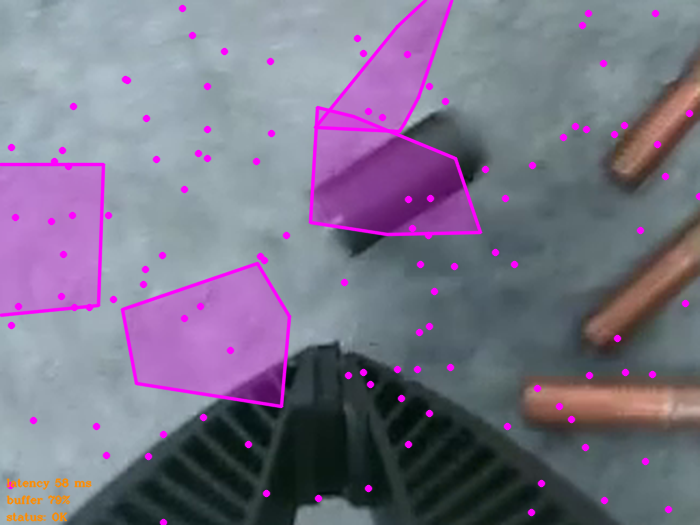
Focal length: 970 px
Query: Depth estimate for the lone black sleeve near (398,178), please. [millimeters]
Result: around 209 millimeters
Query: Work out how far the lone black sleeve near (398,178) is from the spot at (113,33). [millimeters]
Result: around 90 millimeters
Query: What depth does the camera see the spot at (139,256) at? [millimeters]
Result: around 229 millimeters
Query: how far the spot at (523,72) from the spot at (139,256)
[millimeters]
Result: around 100 millimeters
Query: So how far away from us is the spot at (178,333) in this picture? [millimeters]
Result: around 222 millimeters
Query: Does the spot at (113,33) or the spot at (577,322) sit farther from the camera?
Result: the spot at (113,33)
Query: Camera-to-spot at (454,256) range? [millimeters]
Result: around 219 millimeters
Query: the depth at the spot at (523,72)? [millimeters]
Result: around 230 millimeters
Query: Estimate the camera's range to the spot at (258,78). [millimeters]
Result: around 239 millimeters
